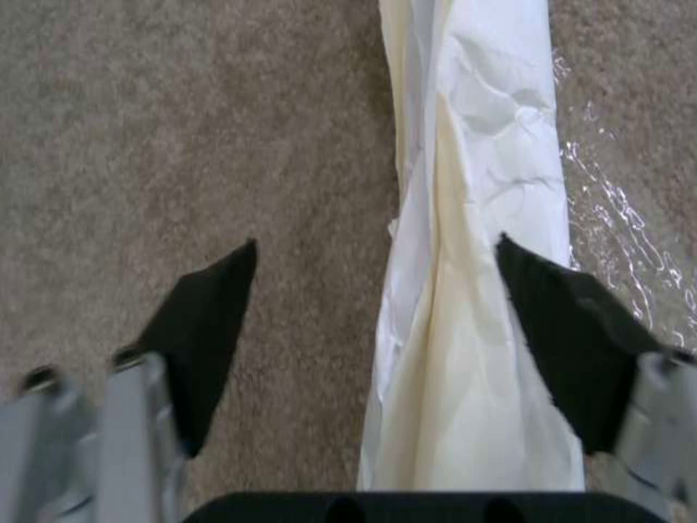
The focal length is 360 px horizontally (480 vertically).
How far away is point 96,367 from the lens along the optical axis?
0.140 metres

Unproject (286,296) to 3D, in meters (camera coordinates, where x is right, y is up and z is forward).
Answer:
(-0.024, -0.009, 0.137)

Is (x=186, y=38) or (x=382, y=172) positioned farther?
(x=186, y=38)

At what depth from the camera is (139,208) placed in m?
0.155

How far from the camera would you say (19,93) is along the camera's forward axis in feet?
0.592

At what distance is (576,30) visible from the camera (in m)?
0.147

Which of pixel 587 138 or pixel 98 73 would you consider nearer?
pixel 587 138

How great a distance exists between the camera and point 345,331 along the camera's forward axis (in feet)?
0.432

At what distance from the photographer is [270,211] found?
0.146 metres

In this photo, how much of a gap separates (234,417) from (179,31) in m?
0.145

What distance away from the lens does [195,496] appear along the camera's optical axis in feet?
0.412

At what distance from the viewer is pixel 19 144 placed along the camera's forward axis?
0.173 metres

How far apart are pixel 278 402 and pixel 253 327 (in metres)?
0.024

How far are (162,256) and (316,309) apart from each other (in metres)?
0.069

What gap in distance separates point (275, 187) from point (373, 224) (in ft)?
0.141

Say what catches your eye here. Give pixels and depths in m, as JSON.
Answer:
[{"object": "slipper", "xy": [472, 219], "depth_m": 0.123}]

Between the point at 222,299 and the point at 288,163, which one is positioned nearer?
the point at 222,299

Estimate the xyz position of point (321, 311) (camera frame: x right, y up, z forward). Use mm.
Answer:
(-11, -13, 134)
